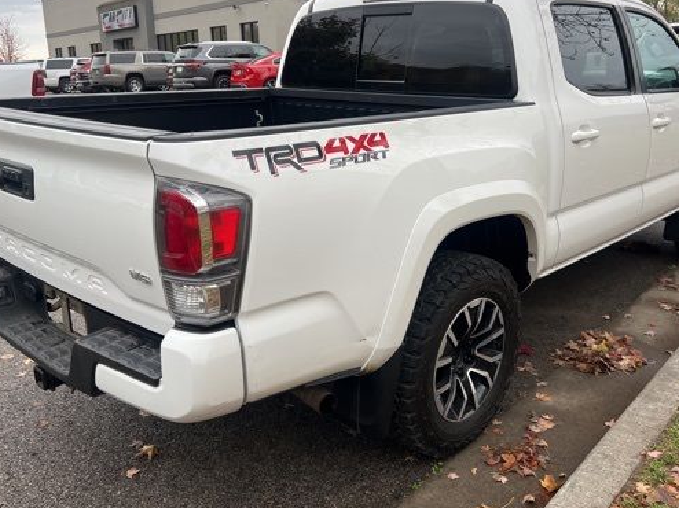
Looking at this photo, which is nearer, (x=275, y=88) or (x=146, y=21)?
(x=275, y=88)

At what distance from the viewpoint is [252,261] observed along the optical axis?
2086 millimetres

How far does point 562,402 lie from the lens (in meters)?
3.58

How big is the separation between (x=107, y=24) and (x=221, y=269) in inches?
1895

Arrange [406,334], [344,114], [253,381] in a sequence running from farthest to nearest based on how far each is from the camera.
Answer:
1. [344,114]
2. [406,334]
3. [253,381]

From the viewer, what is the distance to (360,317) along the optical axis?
2428mm

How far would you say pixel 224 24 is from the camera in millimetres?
35719

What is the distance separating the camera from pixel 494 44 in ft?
10.9

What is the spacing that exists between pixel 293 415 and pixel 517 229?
4.65ft

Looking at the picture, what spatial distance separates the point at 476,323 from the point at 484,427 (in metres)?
0.53

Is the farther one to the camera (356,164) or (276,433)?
(276,433)

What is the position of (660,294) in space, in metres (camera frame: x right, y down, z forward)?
(2.31, 0.29, 5.07)

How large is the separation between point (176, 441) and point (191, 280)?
150 cm

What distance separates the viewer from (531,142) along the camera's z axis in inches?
124

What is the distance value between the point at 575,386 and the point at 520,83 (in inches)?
64.5

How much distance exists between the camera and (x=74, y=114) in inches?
143

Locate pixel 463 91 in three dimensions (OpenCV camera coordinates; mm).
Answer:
(613, -803, 3458)

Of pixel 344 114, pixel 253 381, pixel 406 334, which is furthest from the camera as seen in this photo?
pixel 344 114

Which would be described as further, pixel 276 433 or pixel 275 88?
pixel 275 88

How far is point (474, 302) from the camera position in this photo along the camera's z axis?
2.94 metres

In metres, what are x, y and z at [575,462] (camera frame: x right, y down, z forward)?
(1.03, 0.91, 3.07)

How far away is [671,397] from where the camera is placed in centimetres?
325

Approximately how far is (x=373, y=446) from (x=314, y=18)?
2.54 metres
